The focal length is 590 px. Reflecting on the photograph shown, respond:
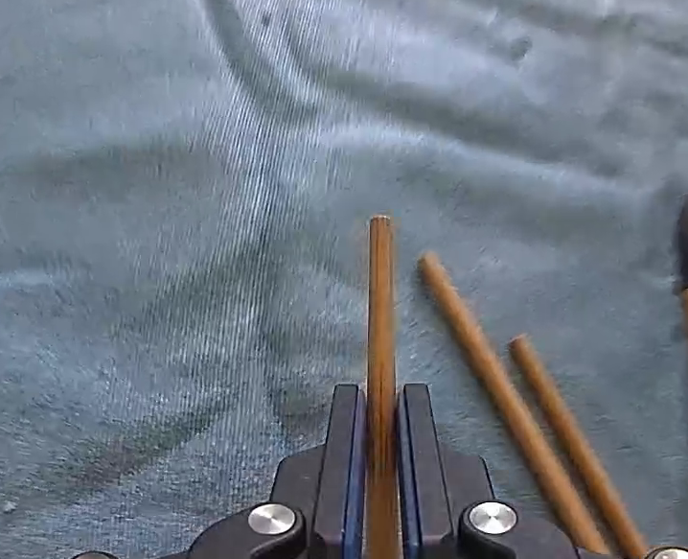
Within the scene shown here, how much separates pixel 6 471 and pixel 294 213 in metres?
0.121

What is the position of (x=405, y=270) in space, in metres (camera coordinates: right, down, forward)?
(0.020, -0.003, 0.193)

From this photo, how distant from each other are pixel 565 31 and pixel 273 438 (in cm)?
23.2

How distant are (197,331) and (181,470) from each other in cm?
4.1

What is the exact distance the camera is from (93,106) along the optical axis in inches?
7.36

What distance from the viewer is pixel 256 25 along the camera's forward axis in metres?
0.215

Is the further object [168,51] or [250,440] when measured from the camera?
[168,51]

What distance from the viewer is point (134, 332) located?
0.545 feet

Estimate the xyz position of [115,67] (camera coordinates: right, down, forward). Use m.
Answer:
(-0.085, -0.076, 0.195)

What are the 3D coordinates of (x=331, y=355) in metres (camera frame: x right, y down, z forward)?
(-0.004, 0.023, 0.177)

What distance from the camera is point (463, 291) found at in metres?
0.195

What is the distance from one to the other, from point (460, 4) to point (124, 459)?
0.230 metres

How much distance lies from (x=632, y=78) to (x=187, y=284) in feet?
0.765

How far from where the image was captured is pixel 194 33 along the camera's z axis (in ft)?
0.680

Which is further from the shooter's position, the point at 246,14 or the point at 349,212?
the point at 246,14

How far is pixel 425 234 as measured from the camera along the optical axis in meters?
0.199

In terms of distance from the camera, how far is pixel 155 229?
17.8 cm

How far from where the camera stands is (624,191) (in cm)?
22.9

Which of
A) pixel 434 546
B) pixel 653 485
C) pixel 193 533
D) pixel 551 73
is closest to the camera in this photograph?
pixel 434 546

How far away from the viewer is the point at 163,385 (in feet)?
0.534

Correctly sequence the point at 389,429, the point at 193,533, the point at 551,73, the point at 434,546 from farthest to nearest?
1. the point at 551,73
2. the point at 193,533
3. the point at 389,429
4. the point at 434,546

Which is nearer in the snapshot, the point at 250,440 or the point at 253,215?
the point at 250,440

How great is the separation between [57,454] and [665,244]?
239 mm
